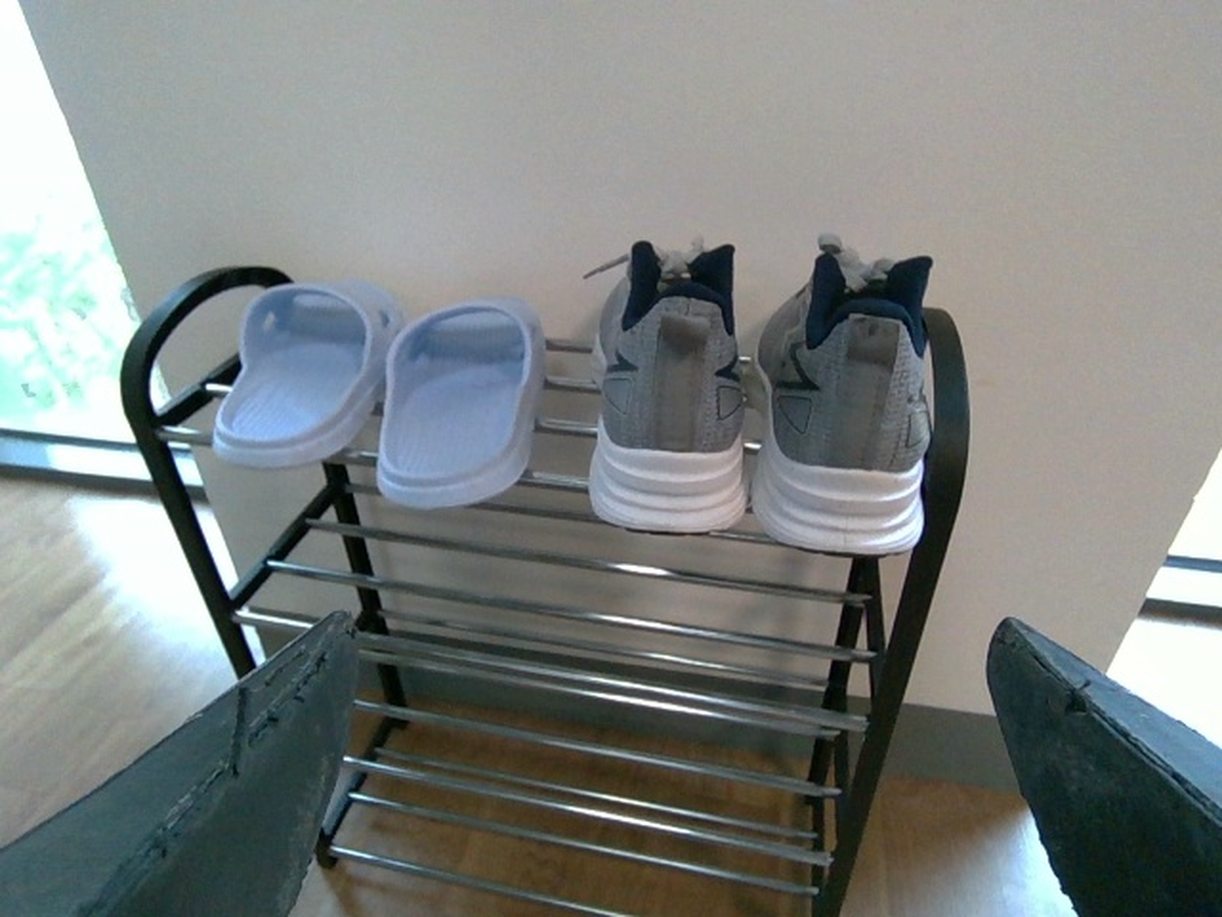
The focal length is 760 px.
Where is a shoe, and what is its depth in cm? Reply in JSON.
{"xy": [669, 453], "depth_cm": 38.1}
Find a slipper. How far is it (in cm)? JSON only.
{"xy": [464, 367], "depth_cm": 50.4}
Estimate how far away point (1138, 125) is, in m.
0.470
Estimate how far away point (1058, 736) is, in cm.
8.4
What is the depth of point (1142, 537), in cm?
61.4
